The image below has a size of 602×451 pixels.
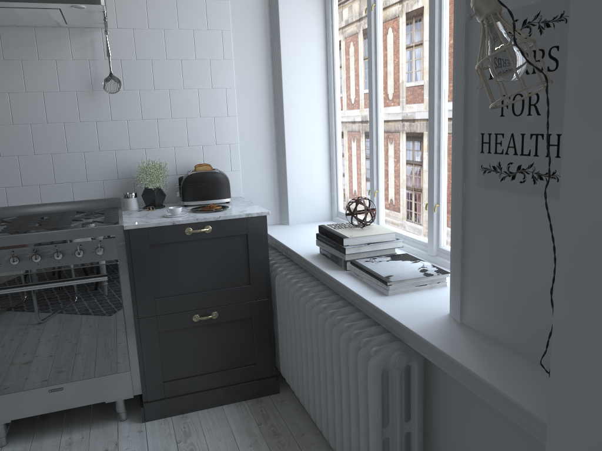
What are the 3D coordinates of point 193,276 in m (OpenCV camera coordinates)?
(-0.55, 0.26, 2.65)

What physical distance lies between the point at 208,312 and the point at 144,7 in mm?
1732

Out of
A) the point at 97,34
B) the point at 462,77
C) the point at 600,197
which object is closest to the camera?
the point at 600,197

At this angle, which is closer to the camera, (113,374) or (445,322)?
(445,322)

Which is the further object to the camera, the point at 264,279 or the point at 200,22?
the point at 200,22

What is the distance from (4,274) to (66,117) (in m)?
0.97

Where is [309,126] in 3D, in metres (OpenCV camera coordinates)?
(0.05, -0.62, 3.27)

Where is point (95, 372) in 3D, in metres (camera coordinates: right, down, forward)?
(-1.01, 0.72, 2.57)

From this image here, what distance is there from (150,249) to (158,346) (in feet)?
1.65

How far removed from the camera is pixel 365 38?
2812 mm

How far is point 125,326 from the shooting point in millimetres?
2580

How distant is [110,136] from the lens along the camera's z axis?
2.97 metres

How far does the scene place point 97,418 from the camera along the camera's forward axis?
273 cm

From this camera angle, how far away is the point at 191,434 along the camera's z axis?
2.55 metres

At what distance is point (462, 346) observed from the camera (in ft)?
4.87

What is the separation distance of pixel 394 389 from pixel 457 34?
3.85ft

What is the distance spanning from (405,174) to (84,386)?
1.89 metres

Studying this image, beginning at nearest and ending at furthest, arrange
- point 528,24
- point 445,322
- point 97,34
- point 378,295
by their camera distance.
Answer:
1. point 528,24
2. point 445,322
3. point 378,295
4. point 97,34

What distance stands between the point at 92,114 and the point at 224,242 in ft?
3.55

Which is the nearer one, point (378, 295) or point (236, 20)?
point (378, 295)

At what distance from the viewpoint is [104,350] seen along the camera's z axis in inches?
101

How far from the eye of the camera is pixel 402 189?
8.56ft

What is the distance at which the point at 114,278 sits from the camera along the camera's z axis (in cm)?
252
